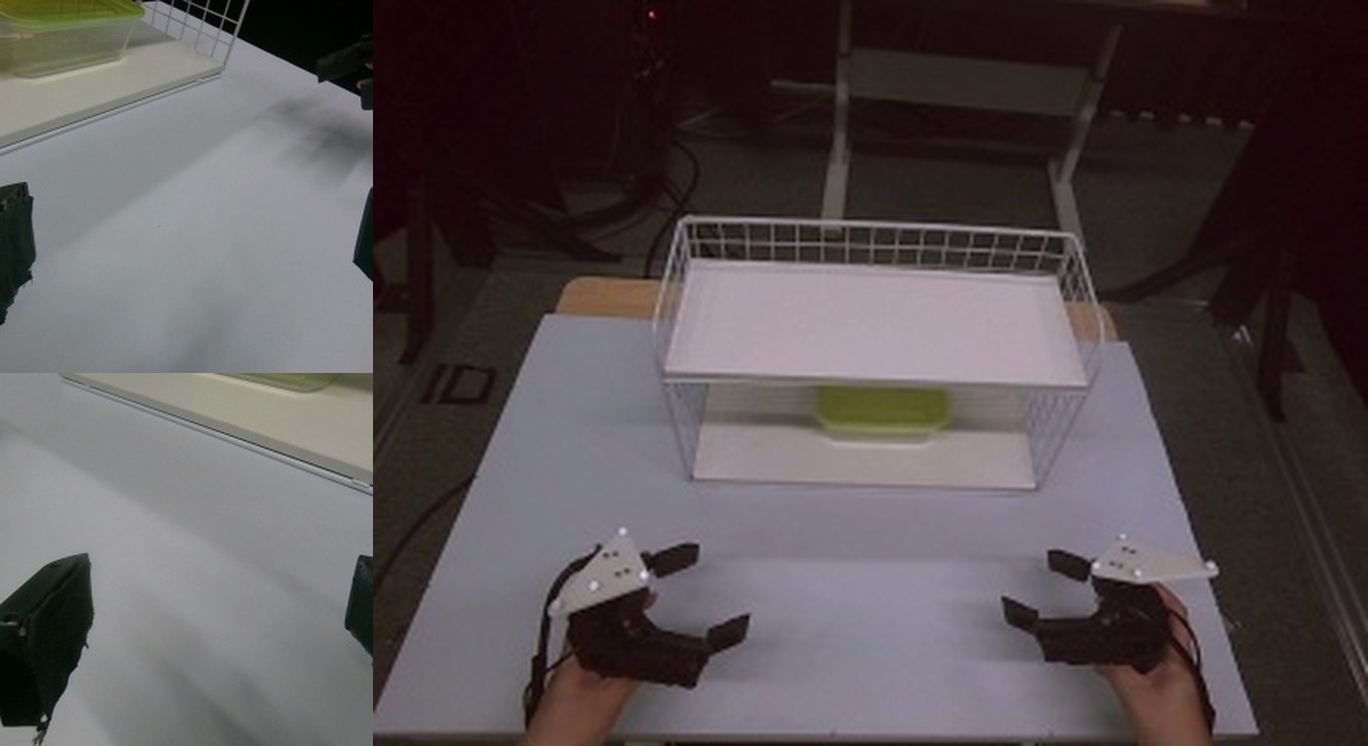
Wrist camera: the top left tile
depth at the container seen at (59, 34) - 26.6 centimetres
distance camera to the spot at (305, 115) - 41.1 centimetres
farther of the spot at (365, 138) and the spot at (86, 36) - The spot at (365, 138)
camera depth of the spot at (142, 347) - 15.3 centimetres
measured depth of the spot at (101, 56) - 32.4 centimetres
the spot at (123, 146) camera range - 26.4 centimetres
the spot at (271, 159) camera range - 31.4 centimetres
